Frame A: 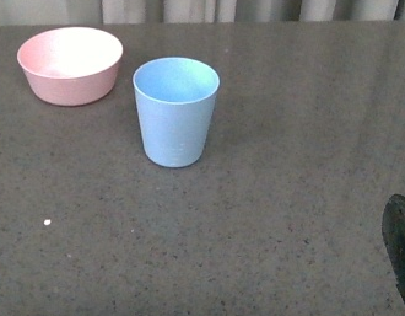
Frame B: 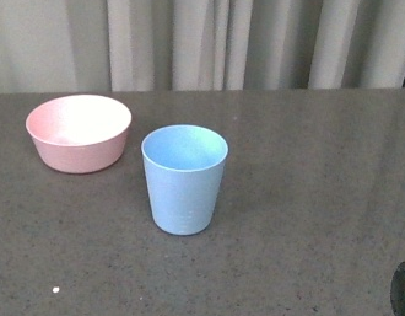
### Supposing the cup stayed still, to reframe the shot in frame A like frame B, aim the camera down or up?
up

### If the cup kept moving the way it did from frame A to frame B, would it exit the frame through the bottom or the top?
the bottom

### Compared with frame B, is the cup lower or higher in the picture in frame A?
higher

